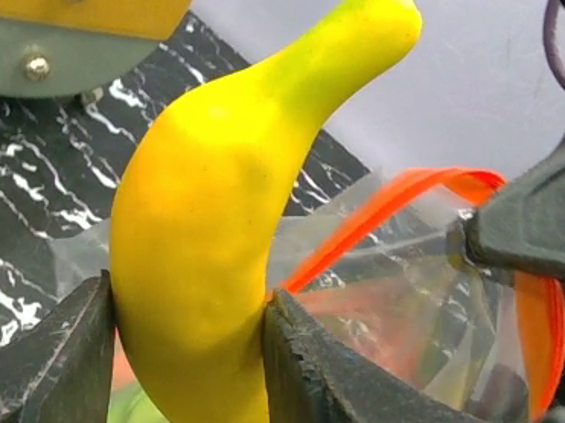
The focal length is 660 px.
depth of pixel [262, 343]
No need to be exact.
Depth: 138 millimetres.
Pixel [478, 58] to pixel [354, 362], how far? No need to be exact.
~710 millimetres
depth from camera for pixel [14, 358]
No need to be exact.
Roughly 97 millimetres from the viewpoint.
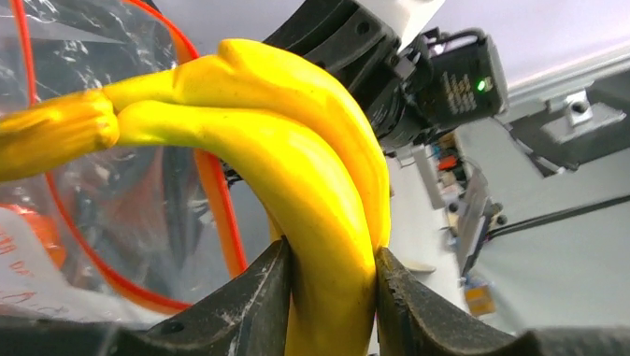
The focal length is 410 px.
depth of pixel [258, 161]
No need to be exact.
Depth: 109 millimetres.
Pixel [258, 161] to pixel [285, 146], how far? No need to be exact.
~8 millimetres
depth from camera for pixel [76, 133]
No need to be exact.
Roughly 105 millimetres from the viewpoint.
